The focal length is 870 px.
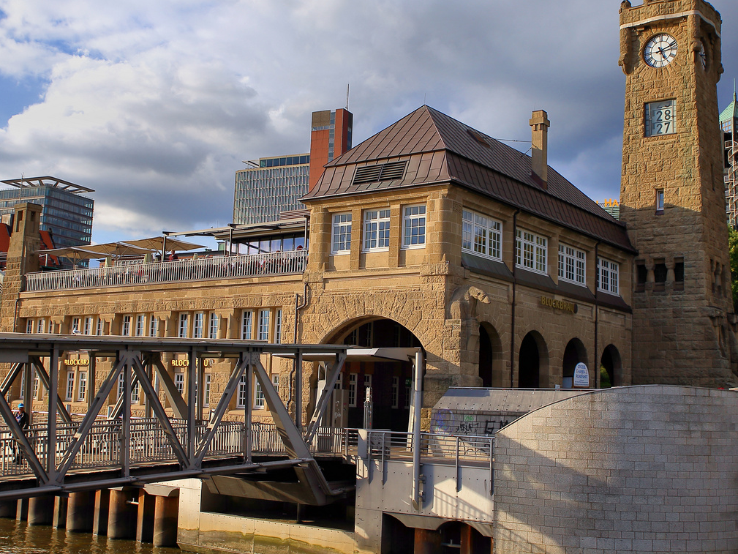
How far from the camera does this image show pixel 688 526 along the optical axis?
19.6 metres

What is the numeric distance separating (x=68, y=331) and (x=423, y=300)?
18.6 metres

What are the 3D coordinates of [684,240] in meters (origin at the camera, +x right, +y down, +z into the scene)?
(13.49, -1.57, 36.97)

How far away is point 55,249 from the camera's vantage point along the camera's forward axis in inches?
1711

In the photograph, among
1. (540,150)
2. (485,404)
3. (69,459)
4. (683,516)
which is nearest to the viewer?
(69,459)

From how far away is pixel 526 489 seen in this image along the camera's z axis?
20.2 metres

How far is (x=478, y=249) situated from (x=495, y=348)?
3.30 meters

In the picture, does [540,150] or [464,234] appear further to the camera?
[540,150]

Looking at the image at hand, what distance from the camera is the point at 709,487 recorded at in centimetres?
2002

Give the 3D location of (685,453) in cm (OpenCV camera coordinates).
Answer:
(726, 404, 1987)

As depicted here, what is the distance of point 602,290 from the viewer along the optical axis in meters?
35.9

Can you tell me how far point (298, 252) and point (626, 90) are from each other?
1785 cm

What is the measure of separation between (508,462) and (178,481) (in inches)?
423

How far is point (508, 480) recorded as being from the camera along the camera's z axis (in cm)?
2049

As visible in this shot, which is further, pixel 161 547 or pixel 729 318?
pixel 729 318

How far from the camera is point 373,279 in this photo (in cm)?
2840

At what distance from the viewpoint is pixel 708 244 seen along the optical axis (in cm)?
3708

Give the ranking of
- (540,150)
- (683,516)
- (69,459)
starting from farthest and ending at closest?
(540,150)
(683,516)
(69,459)

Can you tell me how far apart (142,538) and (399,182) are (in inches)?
540

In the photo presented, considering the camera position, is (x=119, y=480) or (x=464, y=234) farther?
(x=464, y=234)

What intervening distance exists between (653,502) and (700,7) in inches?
1018

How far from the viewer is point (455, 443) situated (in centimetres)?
2299

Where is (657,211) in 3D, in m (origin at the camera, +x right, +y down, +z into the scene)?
(12.62, -2.85, 37.84)
